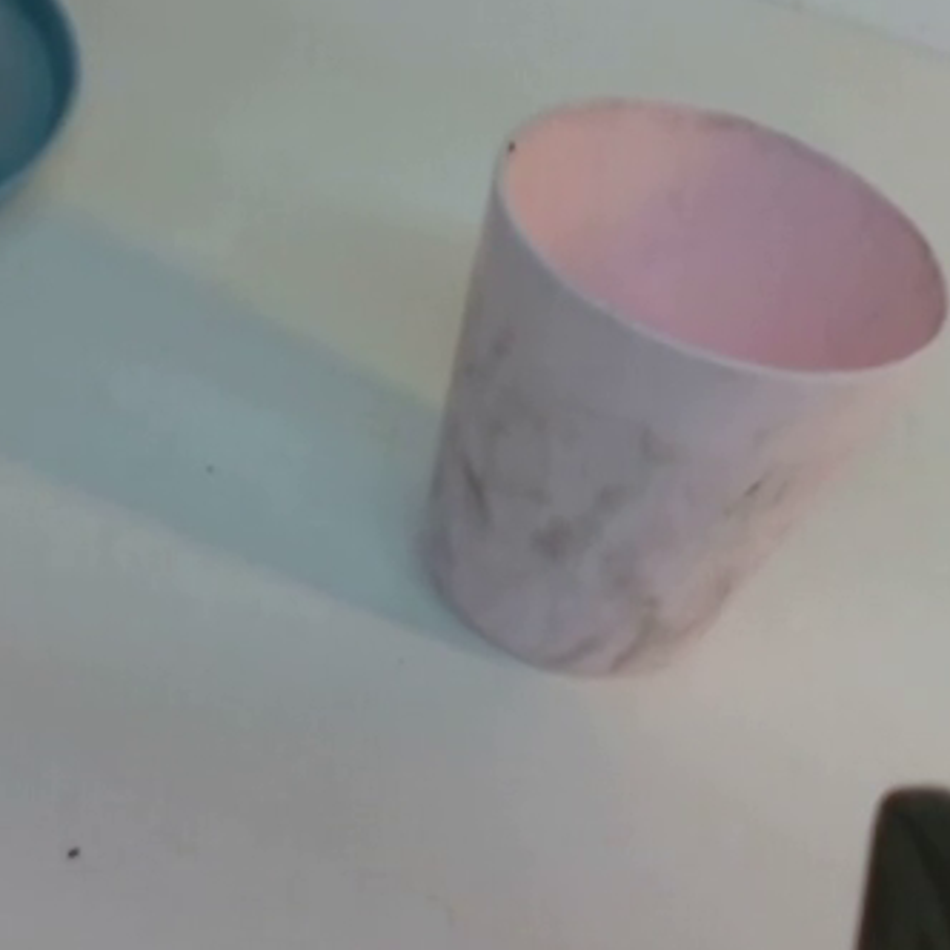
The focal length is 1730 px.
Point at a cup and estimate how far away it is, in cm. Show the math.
Pixel: (705, 310)
Edge pixels: (619, 664), (750, 125)
Span in pixels = √((750 - 619)² + (664 - 125)²) = 555 px
Physical span ≈ 10.0 cm
Depth = focal length · physical span / span in pixels = 1730 · 10.0 / 555 = 31.2 cm
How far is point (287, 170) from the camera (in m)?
0.421
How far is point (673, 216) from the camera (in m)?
0.321
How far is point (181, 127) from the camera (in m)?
0.425
